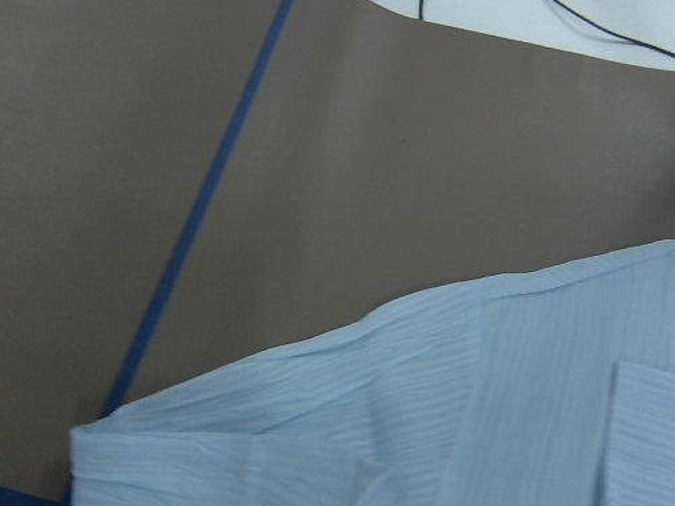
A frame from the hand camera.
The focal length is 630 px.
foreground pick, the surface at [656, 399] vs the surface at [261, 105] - The surface at [656, 399]
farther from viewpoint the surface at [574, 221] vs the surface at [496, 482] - The surface at [574, 221]
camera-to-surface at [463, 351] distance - 0.386 m
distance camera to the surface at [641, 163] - 0.448 m
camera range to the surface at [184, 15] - 0.500 m
